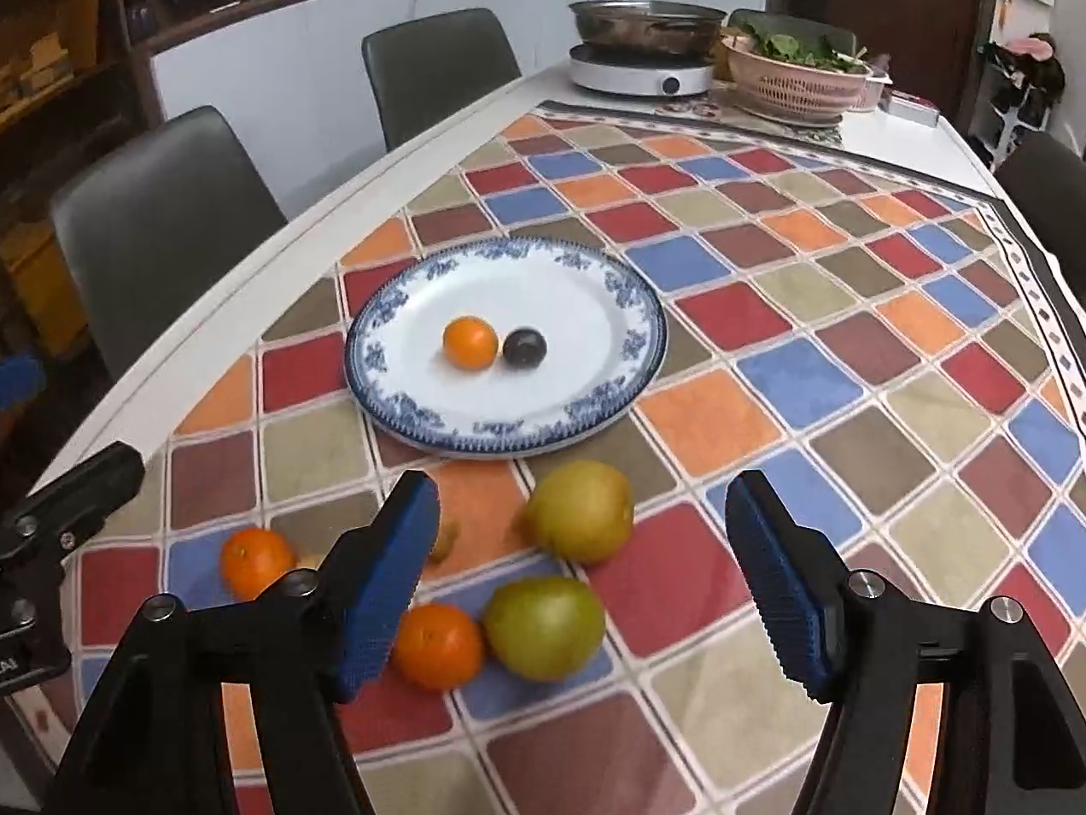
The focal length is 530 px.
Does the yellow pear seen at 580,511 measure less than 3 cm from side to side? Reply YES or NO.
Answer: NO.
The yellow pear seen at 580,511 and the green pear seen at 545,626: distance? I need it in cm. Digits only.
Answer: 5.5
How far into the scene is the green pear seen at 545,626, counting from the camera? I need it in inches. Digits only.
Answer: 7.0
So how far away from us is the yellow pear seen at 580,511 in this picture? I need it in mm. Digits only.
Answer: 219
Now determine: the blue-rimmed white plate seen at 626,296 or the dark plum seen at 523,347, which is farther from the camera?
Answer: blue-rimmed white plate
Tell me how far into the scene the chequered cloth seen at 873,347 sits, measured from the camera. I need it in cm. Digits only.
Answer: 35.5
